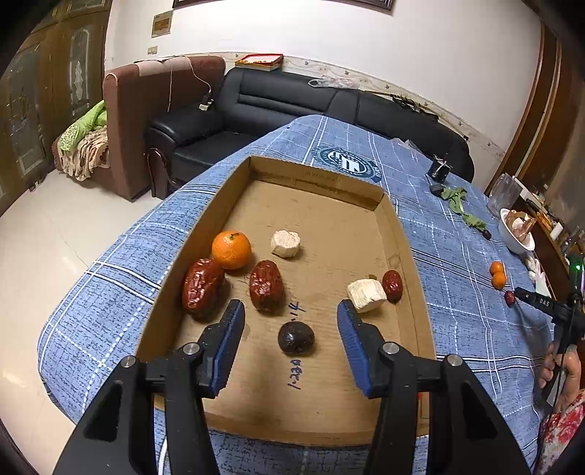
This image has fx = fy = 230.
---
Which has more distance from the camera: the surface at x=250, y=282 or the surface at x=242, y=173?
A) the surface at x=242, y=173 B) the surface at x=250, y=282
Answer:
A) the surface at x=242, y=173
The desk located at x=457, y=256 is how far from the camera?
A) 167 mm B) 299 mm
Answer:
B) 299 mm
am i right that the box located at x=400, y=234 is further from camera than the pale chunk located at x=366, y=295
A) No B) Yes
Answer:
B) Yes
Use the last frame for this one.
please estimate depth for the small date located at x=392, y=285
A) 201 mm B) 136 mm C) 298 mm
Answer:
A) 201 mm
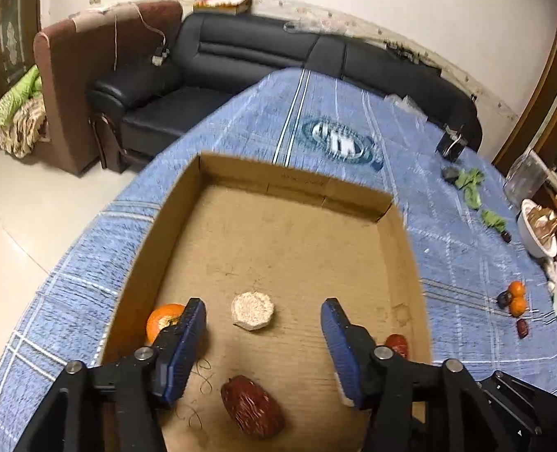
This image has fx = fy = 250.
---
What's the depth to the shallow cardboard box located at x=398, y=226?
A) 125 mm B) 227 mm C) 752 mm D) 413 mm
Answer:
B) 227 mm
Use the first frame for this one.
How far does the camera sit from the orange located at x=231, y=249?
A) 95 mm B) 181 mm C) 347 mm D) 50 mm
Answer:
B) 181 mm
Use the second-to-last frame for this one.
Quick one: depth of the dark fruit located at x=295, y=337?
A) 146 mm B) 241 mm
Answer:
A) 146 mm
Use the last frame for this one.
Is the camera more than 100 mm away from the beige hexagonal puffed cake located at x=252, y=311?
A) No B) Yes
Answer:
B) Yes
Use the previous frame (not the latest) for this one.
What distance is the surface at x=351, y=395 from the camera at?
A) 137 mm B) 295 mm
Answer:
A) 137 mm
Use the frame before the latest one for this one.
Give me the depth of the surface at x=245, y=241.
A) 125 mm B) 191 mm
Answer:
B) 191 mm
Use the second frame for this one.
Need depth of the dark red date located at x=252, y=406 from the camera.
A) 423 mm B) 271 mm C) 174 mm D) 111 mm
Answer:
D) 111 mm
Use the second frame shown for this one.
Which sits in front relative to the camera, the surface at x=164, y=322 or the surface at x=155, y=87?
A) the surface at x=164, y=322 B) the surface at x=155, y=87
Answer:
A) the surface at x=164, y=322
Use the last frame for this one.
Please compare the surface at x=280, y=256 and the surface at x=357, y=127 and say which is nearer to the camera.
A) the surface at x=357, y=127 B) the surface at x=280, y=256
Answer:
B) the surface at x=280, y=256
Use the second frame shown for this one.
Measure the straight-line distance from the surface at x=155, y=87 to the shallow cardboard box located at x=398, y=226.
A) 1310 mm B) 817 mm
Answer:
A) 1310 mm
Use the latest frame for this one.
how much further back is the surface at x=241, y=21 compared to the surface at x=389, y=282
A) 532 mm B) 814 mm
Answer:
B) 814 mm
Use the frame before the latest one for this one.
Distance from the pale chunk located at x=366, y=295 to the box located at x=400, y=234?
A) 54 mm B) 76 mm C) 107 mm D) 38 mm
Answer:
C) 107 mm
